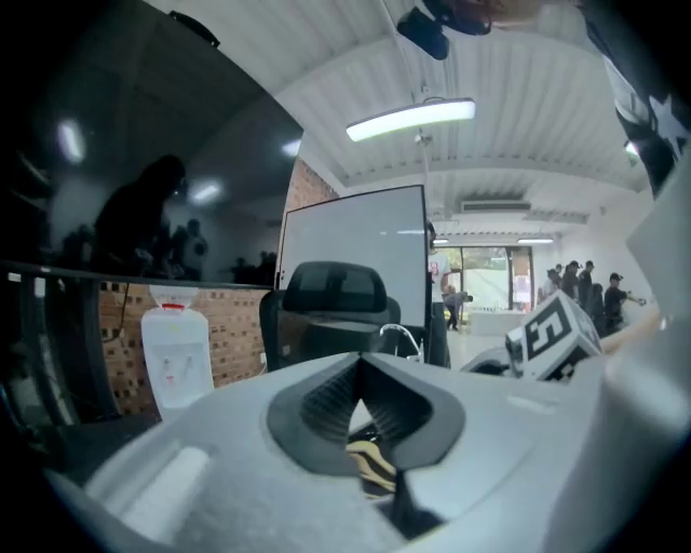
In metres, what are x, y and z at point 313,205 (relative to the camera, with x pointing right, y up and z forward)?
(-0.285, 0.535, 1.197)

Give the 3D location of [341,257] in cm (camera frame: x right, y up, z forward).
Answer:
(-5.4, 10.6, 103.5)

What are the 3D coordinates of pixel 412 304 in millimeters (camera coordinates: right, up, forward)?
(333, -159, 822)

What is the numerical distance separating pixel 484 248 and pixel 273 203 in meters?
5.915

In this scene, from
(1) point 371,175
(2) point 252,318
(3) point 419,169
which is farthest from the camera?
(1) point 371,175

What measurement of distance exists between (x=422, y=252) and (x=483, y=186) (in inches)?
101.72

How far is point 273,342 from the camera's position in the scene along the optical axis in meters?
0.450

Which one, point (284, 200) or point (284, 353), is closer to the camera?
point (284, 353)

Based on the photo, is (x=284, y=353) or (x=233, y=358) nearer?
(x=284, y=353)

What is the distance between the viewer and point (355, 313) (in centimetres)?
54.0

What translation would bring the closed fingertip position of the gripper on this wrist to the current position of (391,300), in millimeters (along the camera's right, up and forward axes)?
(146, -47, 481)

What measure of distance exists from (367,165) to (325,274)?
7.468 feet

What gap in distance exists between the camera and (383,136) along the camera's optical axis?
5.070ft

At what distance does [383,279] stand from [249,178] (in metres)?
0.769

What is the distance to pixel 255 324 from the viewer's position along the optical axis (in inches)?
45.15

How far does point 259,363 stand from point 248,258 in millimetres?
1177

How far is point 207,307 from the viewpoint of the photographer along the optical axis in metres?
0.828

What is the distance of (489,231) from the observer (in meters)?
3.912

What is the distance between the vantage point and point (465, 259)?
4.511 m

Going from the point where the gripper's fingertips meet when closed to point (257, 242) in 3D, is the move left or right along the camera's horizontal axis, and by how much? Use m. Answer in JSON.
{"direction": "left", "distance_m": 0.280}

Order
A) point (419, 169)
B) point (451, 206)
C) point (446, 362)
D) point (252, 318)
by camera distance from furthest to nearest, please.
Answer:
point (451, 206)
point (419, 169)
point (252, 318)
point (446, 362)

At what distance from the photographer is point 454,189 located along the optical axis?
234.6cm

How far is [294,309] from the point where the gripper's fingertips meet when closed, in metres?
0.414

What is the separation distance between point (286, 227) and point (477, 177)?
2802 millimetres

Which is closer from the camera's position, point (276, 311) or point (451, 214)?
point (276, 311)

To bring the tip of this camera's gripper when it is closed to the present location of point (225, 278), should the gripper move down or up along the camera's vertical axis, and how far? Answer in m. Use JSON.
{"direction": "up", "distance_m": 0.043}

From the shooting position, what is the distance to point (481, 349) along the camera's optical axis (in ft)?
8.198
